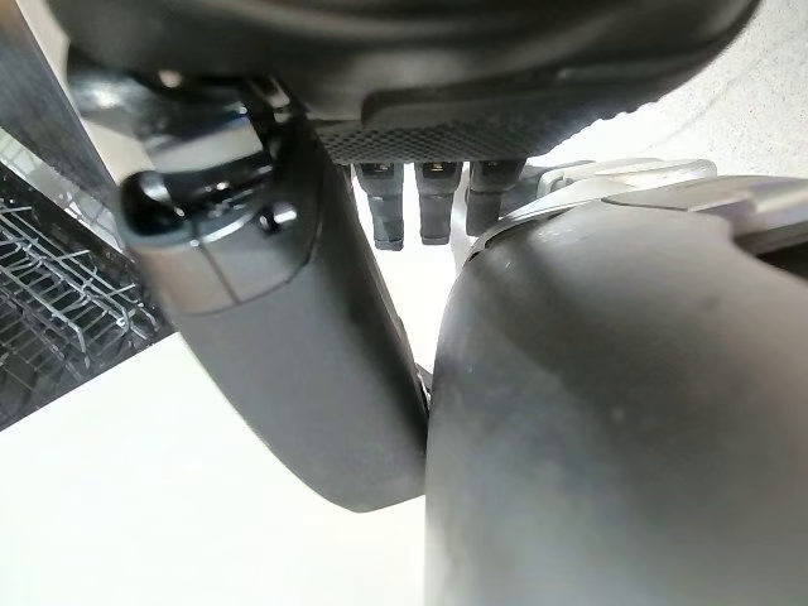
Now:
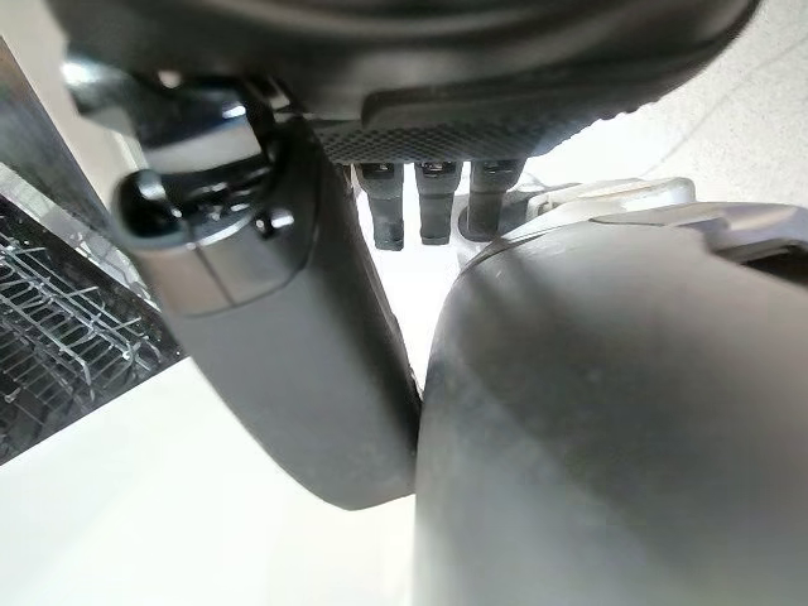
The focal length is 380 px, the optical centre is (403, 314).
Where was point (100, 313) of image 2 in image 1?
[92, 278]
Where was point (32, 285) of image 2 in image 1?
[19, 247]
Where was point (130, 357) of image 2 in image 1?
[125, 325]
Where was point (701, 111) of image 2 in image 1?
[721, 89]
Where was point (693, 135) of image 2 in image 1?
[712, 114]
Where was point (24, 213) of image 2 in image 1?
[8, 170]
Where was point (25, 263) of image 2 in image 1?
[12, 223]
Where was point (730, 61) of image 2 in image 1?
[755, 37]
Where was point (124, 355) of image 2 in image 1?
[118, 322]
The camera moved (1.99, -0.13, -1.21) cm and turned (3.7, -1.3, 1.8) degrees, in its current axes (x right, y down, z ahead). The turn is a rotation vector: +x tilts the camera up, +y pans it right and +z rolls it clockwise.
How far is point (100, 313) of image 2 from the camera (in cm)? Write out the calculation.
In image 1: (92, 278)
Lens distortion: small
With the camera's turn undone = (92, 278) rotated by (-3.7, 1.3, -1.8) degrees = (107, 312)
Shift in x = 107 - 100 = 7 px, too small to triangulate
Estimated depth: about 63.6 cm
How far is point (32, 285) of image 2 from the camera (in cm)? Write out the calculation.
In image 1: (19, 247)
Lens distortion: small
With the camera's turn undone = (19, 247) rotated by (-3.7, 1.3, -1.8) degrees = (38, 285)
Shift in x = 38 - 32 = 6 px, too small to triangulate
Estimated depth: about 62.7 cm
